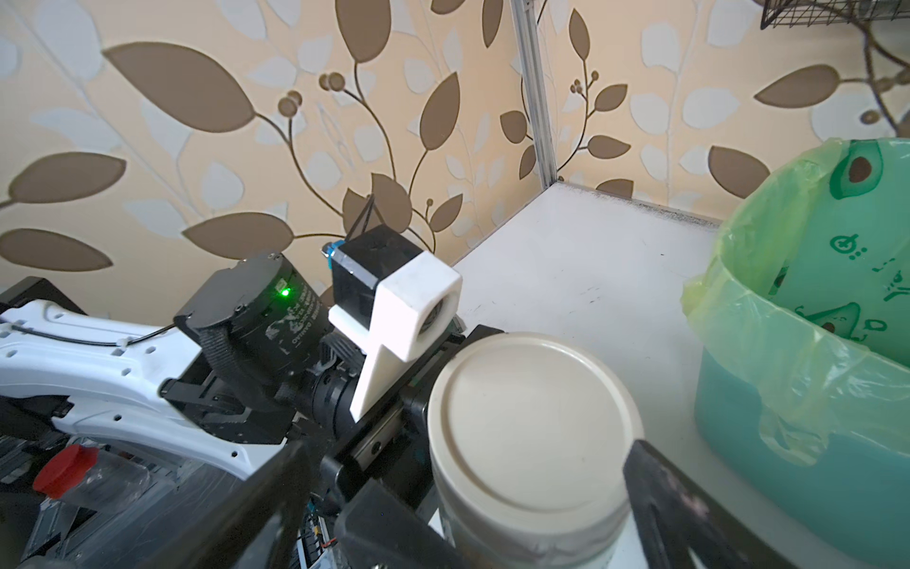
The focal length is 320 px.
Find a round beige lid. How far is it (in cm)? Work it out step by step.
Location: (535, 421)
Endpoints: (513, 531), (552, 338)
Apparent size = √((552 − 513)² + (531 − 338)²) = 197 px
True size ≈ 7.2 cm
Distance from the camera = focal length × true size / apparent size = 320 × 7.2 / 197 = 11.7 cm
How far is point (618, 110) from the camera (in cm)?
65.2
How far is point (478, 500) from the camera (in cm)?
9.9
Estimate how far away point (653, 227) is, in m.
0.636
